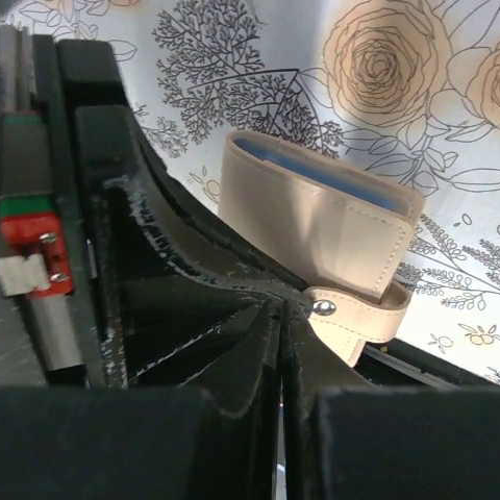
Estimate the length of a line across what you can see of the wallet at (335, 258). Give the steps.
Real size ≈ 8.1 cm
Edge pixels: (219, 211), (403, 286)
Size in the image = √((403 - 219)² + (286 - 211)²) = 199 px
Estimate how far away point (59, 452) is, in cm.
3.1
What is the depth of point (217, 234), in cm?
14.0
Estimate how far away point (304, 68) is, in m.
0.15
